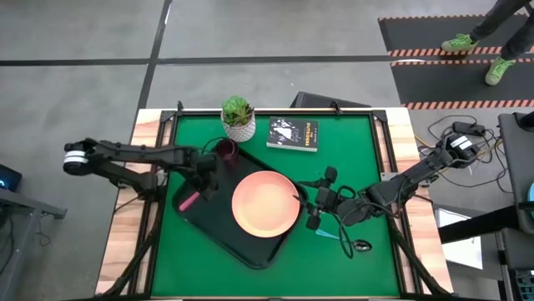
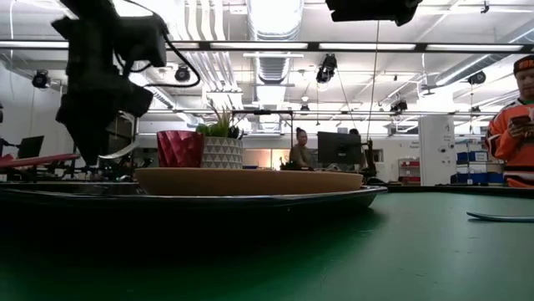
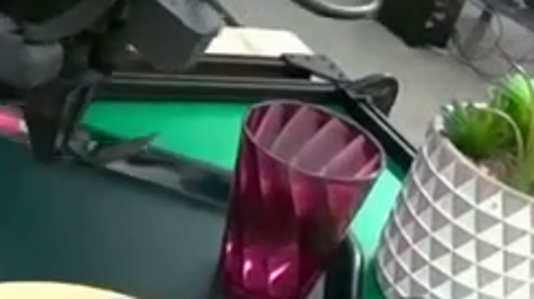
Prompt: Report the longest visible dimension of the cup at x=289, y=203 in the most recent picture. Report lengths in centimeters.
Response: 13.6 cm

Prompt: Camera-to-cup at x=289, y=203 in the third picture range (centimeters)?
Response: 41.5 cm

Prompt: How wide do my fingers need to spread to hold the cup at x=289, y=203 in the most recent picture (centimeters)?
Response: 7.4 cm

